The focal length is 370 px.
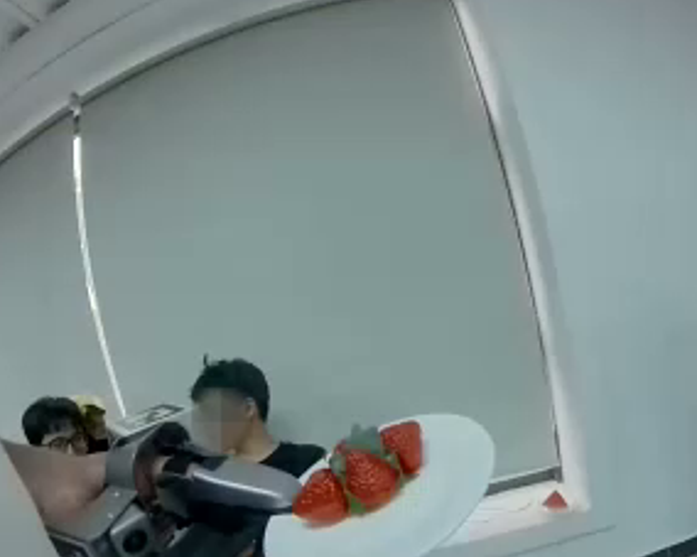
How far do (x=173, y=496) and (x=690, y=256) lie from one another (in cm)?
146.1

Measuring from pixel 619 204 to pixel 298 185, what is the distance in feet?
3.43

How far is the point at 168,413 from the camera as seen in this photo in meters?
0.27

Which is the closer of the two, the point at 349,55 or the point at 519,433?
the point at 519,433

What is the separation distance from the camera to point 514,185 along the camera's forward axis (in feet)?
3.78

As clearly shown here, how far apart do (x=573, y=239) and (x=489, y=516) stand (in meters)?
0.98

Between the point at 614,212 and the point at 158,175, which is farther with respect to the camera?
the point at 158,175

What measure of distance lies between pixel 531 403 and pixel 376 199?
83.7 centimetres

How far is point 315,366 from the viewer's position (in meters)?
1.21

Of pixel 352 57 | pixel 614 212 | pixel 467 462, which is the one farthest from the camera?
pixel 352 57

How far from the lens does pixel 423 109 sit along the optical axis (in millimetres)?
1258

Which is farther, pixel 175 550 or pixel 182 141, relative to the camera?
pixel 182 141

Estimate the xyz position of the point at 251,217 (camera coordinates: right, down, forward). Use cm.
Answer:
(-33.1, -21.4, 132.9)

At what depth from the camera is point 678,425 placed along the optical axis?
34.12 inches

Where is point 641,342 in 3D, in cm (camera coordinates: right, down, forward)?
(92.1, 15.2, 94.2)

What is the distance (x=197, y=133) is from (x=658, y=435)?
1.97m

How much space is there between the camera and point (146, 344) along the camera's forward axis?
137.0cm

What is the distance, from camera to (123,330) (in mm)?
1402

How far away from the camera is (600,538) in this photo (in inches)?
33.55

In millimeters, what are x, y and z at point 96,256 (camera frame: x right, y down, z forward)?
(-1022, -136, 1471)

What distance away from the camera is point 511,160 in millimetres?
1160

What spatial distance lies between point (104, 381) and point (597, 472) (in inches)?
74.41

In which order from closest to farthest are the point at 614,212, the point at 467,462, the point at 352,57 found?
1. the point at 467,462
2. the point at 614,212
3. the point at 352,57
